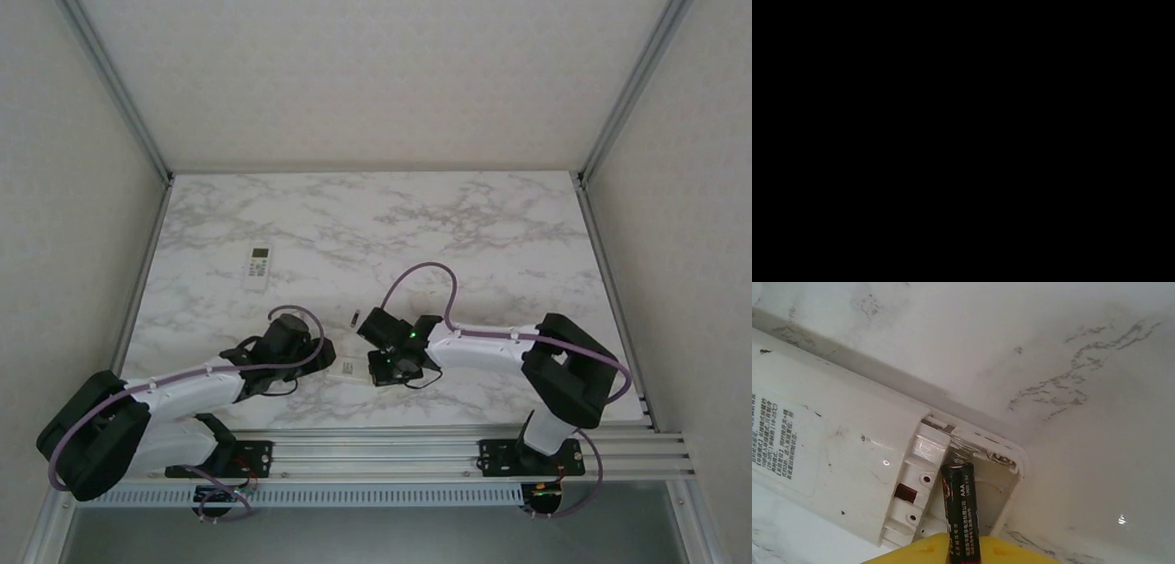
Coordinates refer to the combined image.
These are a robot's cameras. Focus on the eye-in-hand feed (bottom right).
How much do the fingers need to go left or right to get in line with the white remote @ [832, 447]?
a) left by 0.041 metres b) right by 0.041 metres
a

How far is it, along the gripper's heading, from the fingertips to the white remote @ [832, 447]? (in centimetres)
1.0 centimetres.

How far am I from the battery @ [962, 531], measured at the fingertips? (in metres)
0.014 metres.

